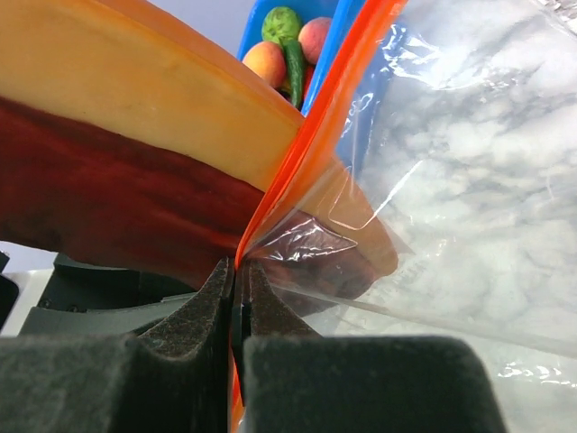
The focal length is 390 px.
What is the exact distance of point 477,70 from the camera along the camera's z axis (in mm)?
428

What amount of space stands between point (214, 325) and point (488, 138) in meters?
0.40

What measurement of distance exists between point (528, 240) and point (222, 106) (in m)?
0.32

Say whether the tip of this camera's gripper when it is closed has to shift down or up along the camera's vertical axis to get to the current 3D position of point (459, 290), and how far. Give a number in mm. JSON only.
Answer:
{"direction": "down", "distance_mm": 53}

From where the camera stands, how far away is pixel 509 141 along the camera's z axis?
383 mm

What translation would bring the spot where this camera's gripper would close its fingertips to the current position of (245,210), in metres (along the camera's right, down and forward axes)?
(0.002, -0.022, 0.003)

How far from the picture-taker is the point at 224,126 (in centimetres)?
13.2

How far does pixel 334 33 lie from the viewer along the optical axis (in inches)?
17.58

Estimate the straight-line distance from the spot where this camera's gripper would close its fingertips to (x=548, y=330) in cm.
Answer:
29.2

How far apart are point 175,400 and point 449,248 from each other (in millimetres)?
402

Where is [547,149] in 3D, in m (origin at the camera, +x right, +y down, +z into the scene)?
(0.223, -0.058, 0.354)

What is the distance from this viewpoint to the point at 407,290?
17.38 inches

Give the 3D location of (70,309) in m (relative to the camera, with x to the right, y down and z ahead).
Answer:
(-0.116, 0.050, 0.199)

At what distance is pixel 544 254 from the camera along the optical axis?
337mm

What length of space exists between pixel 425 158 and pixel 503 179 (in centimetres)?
9.9

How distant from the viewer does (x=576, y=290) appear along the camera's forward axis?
1.027ft

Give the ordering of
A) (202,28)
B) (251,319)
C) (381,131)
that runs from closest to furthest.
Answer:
(251,319)
(381,131)
(202,28)

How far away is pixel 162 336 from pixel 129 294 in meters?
0.15

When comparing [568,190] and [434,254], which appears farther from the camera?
[434,254]

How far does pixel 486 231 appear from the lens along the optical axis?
15.05 inches

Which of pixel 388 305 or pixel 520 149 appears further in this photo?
pixel 388 305

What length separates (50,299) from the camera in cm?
19.9

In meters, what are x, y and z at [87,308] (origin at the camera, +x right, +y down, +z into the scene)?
(-0.109, 0.049, 0.202)

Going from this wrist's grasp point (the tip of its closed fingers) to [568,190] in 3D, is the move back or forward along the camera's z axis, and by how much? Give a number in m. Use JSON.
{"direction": "forward", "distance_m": 0.185}

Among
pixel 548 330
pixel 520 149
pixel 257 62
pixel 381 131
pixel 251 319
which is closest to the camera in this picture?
pixel 251 319

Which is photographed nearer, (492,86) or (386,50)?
(492,86)

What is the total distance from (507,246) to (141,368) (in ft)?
1.27
